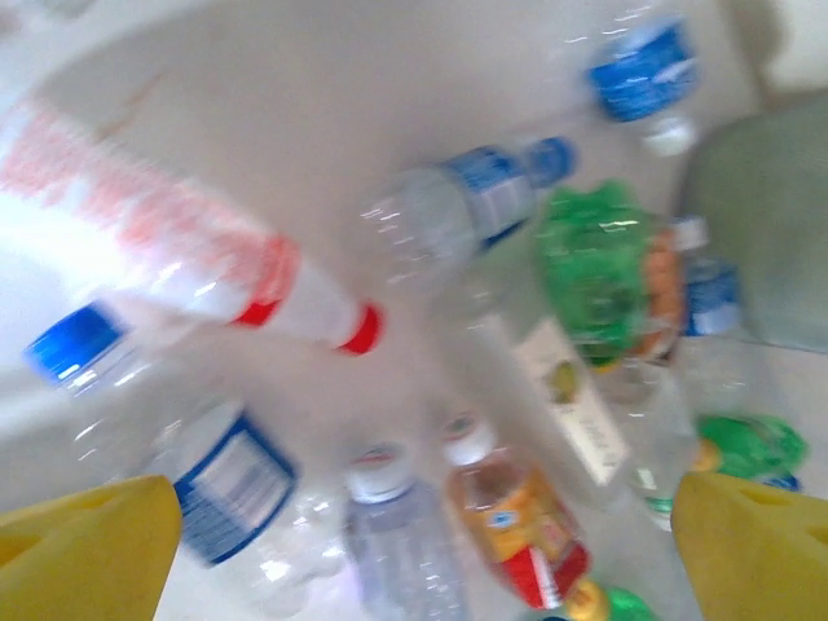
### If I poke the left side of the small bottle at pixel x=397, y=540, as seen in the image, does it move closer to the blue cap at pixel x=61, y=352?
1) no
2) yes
1) no

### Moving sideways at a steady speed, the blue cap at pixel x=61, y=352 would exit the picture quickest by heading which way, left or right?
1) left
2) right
1) left

